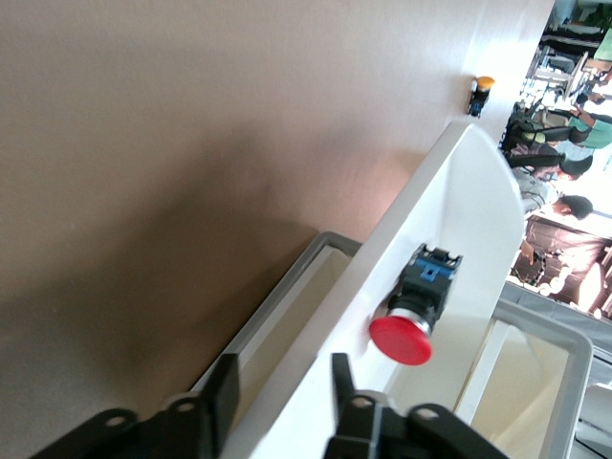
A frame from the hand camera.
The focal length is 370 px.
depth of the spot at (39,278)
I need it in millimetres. Roughly 203mm.
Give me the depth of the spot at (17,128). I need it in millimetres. Roughly 170mm.
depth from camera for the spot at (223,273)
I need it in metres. Around 0.332m.
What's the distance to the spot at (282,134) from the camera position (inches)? It's about 12.9in away.
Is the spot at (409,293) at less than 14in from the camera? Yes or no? Yes.
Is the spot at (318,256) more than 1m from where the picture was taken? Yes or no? No.
